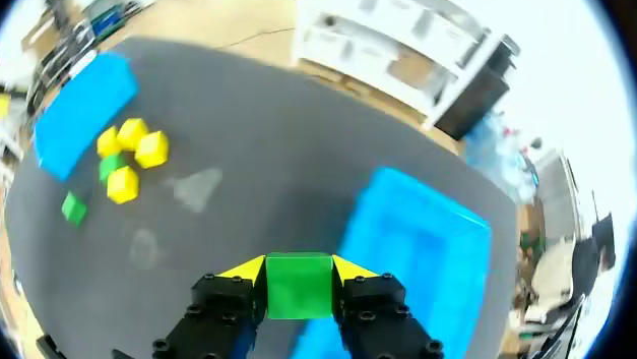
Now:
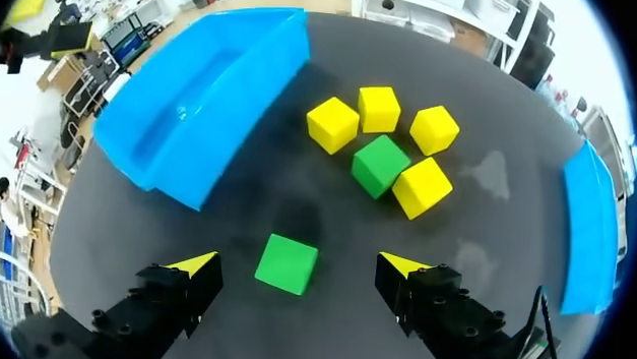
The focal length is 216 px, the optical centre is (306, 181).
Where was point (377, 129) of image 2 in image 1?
[132, 149]
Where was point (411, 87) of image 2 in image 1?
[175, 118]
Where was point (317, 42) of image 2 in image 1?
[154, 79]
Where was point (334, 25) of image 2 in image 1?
[178, 61]
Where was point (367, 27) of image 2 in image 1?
[197, 61]
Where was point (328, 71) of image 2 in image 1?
[140, 106]
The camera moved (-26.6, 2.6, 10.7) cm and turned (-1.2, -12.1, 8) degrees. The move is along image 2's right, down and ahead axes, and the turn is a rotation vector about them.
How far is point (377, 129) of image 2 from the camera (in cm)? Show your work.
In image 1: (132, 149)
Lens distortion: too large to triangulate
Depth by eye ≈ 17.7 cm
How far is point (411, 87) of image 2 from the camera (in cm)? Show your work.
In image 1: (175, 118)
Lens distortion: too large to triangulate
Depth by eye ≈ 20.1 cm
